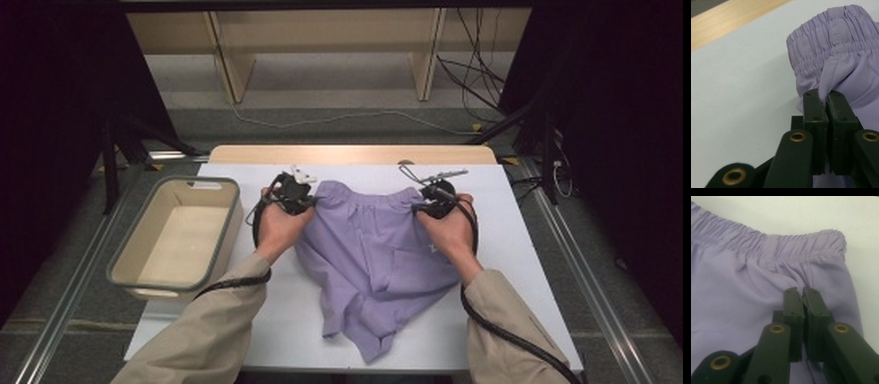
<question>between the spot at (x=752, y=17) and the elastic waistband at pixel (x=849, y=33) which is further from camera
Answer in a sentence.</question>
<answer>Of the spot at (x=752, y=17) and the elastic waistband at pixel (x=849, y=33), the camera is farther from the spot at (x=752, y=17).</answer>
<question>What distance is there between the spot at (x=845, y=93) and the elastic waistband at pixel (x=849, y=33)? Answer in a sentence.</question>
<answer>The distance separating the spot at (x=845, y=93) and the elastic waistband at pixel (x=849, y=33) is roughly 4.7 cm.</answer>
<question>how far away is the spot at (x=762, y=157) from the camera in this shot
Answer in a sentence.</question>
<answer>The spot at (x=762, y=157) has a depth from the camera of 17.3 cm.</answer>
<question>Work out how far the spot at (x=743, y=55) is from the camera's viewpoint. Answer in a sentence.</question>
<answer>The spot at (x=743, y=55) is at a depth of 23.6 cm.</answer>
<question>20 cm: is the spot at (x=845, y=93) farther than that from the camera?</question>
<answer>No</answer>
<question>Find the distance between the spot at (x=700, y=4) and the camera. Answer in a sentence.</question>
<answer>The photo places the spot at (x=700, y=4) at a depth of 150.6 cm.</answer>
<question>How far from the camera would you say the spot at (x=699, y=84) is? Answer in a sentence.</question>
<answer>The camera sees the spot at (x=699, y=84) at a depth of 22.7 cm.</answer>
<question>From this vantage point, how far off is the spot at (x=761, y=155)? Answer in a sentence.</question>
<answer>The estimated depth of the spot at (x=761, y=155) from the camera is 17.4 cm.</answer>
